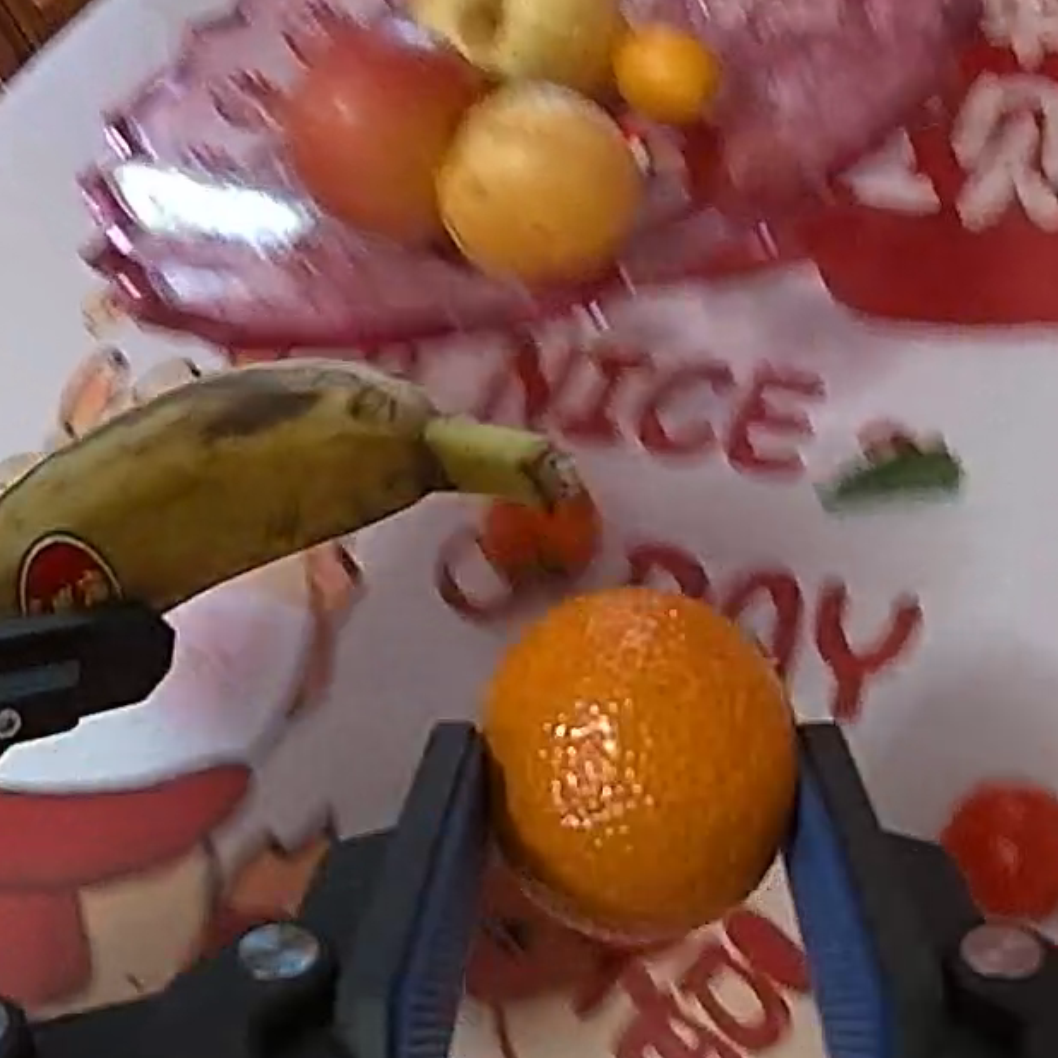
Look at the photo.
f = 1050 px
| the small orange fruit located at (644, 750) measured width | 1.3 inches |
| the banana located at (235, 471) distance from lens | 6.4 inches |
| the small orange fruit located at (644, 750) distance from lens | 4.2 inches |
